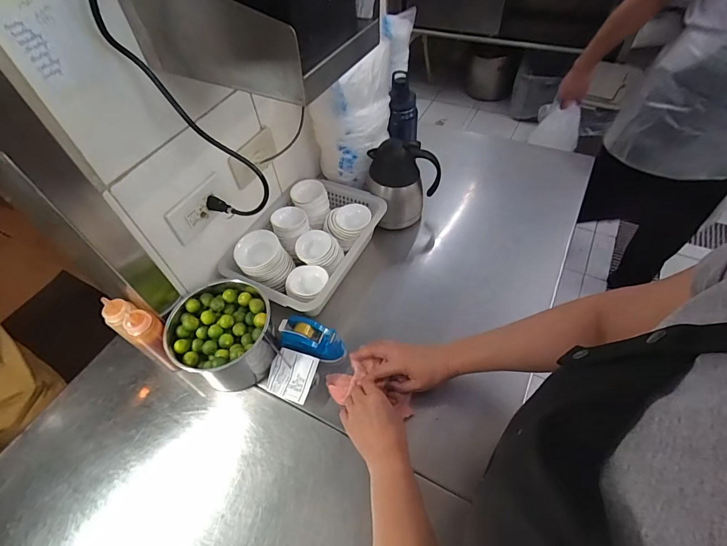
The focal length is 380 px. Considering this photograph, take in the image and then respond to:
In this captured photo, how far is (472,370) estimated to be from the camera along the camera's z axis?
0.58 metres

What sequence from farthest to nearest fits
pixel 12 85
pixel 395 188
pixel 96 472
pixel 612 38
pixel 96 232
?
pixel 612 38 > pixel 395 188 > pixel 96 472 > pixel 96 232 > pixel 12 85

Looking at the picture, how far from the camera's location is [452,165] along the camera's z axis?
109.5cm

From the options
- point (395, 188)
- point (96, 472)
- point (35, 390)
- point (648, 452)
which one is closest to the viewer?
point (648, 452)

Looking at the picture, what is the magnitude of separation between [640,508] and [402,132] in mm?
838

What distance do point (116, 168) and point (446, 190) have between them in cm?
86.2

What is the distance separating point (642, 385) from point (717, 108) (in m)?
1.04

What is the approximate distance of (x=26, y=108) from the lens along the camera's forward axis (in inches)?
16.05

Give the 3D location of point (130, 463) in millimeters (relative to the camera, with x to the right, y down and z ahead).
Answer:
(-384, 314, 635)

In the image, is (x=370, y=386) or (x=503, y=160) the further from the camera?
(x=503, y=160)

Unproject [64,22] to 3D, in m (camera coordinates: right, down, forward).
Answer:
(-0.328, -0.274, 0.422)

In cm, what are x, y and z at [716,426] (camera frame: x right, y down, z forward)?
(18.9, 8.2, 20.6)

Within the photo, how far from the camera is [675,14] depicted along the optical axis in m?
1.65

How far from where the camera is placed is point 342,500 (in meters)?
0.57

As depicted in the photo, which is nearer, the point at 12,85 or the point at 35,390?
the point at 12,85

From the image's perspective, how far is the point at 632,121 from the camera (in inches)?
43.91

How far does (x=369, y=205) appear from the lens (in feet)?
2.72

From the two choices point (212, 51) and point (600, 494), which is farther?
point (212, 51)

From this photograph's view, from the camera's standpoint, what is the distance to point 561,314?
51.6 centimetres

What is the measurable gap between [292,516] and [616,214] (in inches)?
58.59

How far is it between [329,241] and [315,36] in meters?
0.39

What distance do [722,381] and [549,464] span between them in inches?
4.39

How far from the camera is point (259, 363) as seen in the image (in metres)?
0.69
